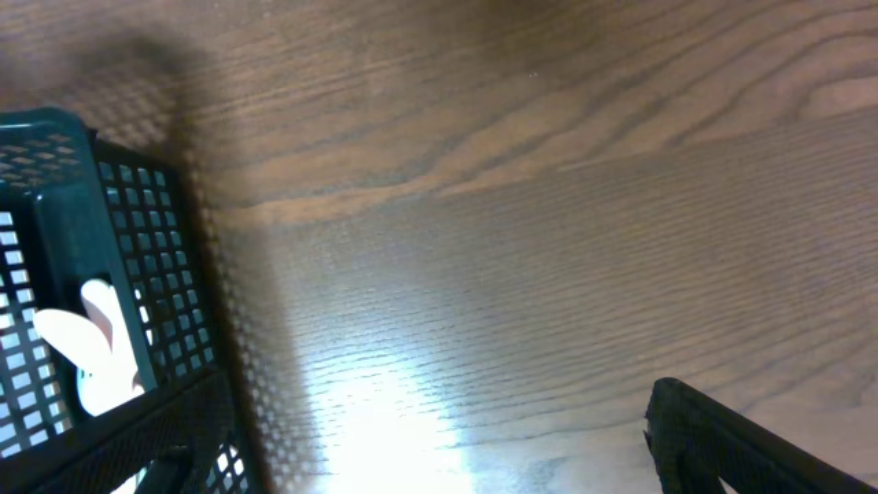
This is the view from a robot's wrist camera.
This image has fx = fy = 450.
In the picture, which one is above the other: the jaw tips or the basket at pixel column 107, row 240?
In the picture, the basket at pixel column 107, row 240 is above the jaw tips.
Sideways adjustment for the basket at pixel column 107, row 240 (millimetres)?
151 mm left to line up with the basket at pixel column 107, row 240.
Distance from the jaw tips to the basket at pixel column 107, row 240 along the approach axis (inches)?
Approximately 4.4 in.
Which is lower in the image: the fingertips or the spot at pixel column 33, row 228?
In the image, the fingertips appear lower than the spot at pixel column 33, row 228.
